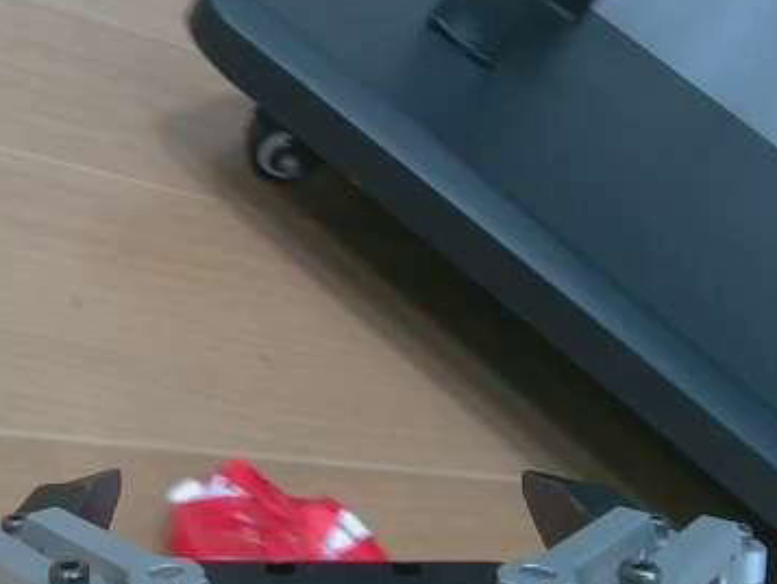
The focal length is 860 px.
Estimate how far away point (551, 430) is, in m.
0.394
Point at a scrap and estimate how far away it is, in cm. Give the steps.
Pixel: (260, 517)
Opposite edges: (170, 511), (349, 511)
Span in pixels = 349 − 170 = 179 px
True span ≈ 5.2 cm
Distance = focal length × true span ÷ span in pixels = 860 × 5.2 ÷ 179 = 25.0 cm
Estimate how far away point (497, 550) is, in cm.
32.0
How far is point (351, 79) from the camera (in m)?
0.343
